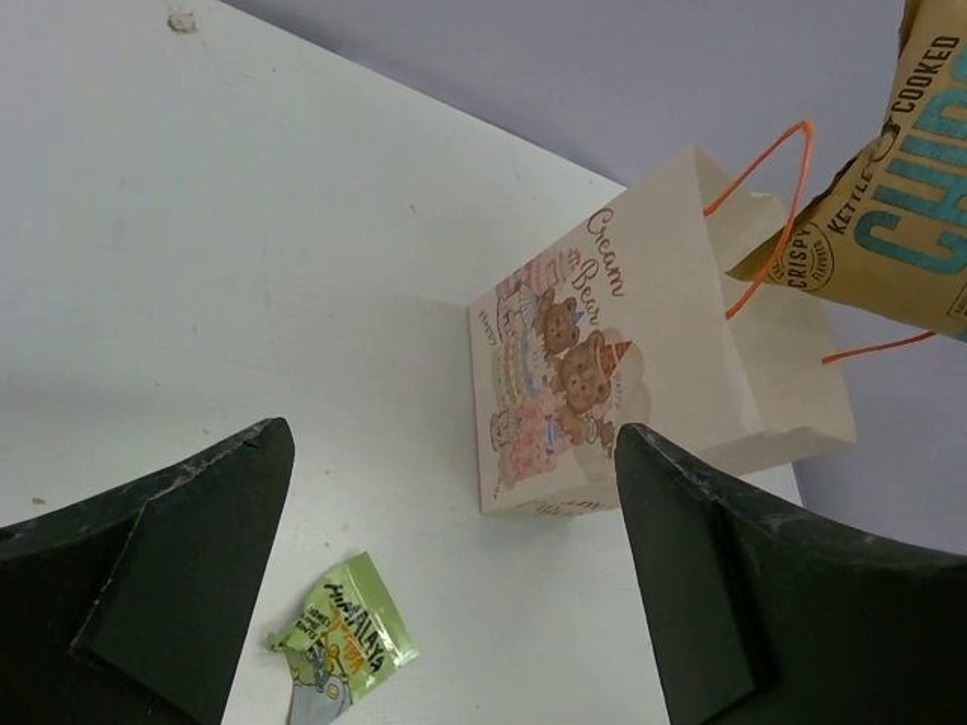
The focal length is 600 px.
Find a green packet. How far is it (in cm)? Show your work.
Location: (351, 641)
Edge pixels: (303, 607), (368, 691)
Size in the image = √((368 - 303)² + (691 - 607)²) = 106 px
Actual size ≈ 7.8 cm
Depth = focal length · actual size / size in the image = 600 · 7.8 / 106 = 44.2 cm
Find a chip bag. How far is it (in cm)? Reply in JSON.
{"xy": [878, 245], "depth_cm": 31.4}
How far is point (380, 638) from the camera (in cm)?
43.8
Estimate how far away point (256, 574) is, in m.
0.129
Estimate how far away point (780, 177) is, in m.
0.841
